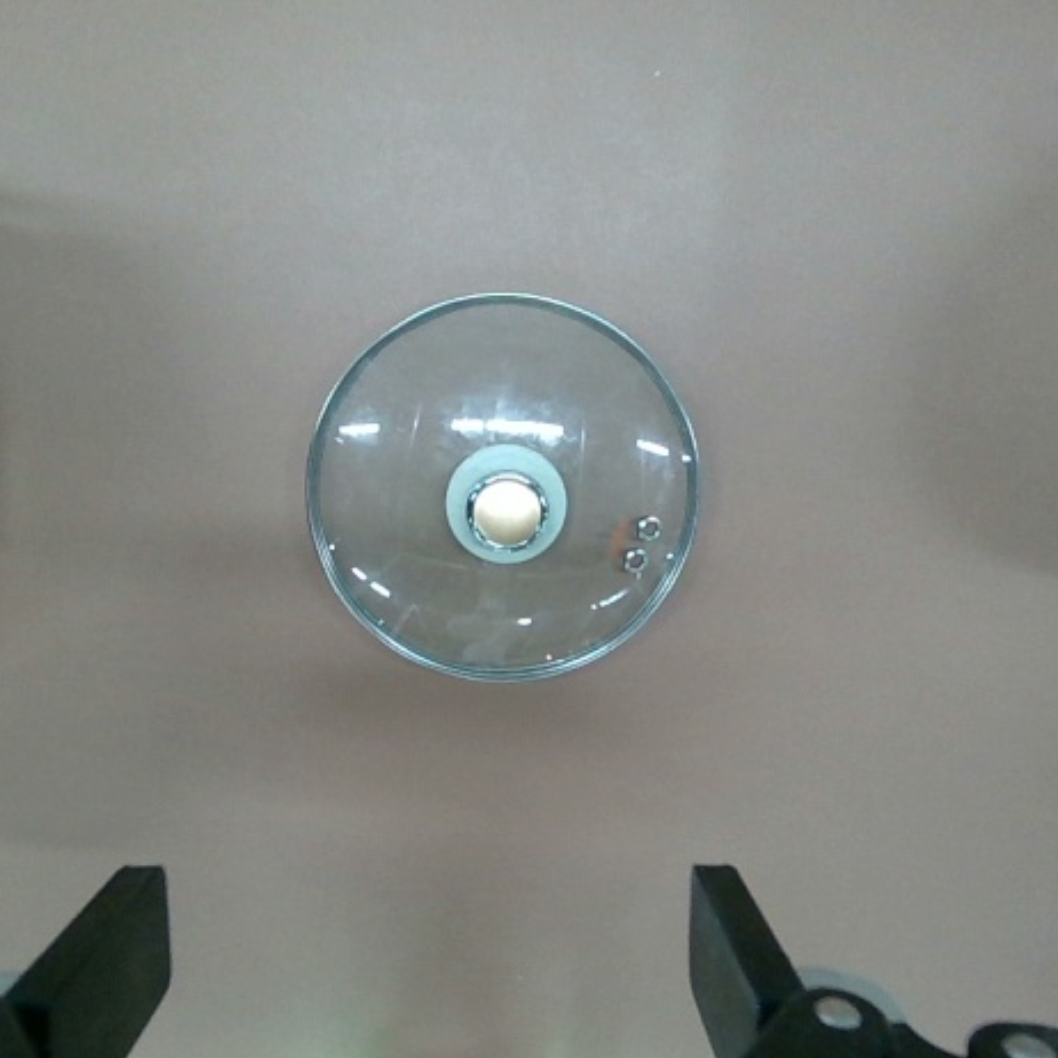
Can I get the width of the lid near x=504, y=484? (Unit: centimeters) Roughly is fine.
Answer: 24 cm
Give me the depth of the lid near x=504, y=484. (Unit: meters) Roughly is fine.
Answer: 0.49 m
